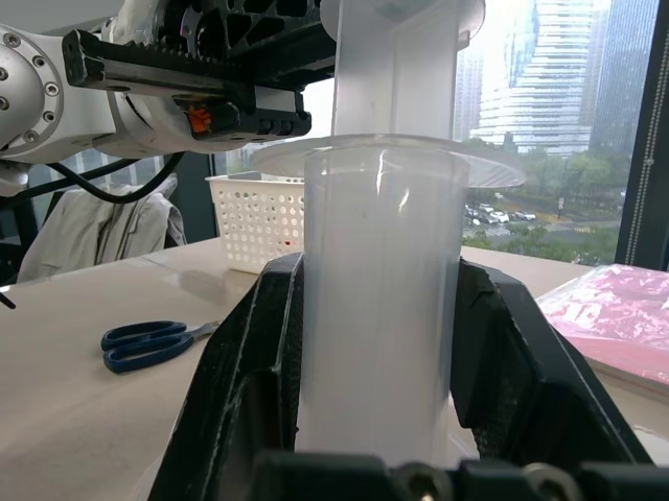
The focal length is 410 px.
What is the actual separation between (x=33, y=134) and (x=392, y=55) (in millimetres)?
185

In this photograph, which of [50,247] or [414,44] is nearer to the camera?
[414,44]

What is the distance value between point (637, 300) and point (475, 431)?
1.258 feet

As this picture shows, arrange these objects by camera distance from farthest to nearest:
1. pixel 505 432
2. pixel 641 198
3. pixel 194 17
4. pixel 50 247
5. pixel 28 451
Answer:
pixel 50 247 → pixel 641 198 → pixel 28 451 → pixel 194 17 → pixel 505 432

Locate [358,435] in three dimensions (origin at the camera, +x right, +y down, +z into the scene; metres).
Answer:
(0.006, 0.038, 0.084)

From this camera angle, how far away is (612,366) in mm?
309

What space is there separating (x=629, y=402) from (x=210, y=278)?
0.476 meters

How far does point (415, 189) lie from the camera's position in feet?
0.253

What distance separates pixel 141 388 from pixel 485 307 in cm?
31.8

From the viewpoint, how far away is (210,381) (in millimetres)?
61

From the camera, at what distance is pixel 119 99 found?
0.617ft

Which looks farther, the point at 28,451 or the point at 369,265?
the point at 28,451

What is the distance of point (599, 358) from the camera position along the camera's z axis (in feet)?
1.042

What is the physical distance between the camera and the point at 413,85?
0.084 m

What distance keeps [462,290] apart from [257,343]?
0.042 m

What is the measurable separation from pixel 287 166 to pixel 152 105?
0.105 m

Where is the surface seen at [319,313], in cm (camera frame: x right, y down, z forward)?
(-0.2, 1.3, 8.4)

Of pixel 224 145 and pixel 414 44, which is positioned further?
pixel 224 145

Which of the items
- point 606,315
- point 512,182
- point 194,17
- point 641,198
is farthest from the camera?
point 641,198

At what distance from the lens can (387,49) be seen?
0.084m

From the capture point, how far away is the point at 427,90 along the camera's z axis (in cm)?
8.5

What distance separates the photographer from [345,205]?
80 millimetres

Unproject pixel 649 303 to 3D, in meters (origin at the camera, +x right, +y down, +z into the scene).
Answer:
(0.281, 0.048, 0.359)
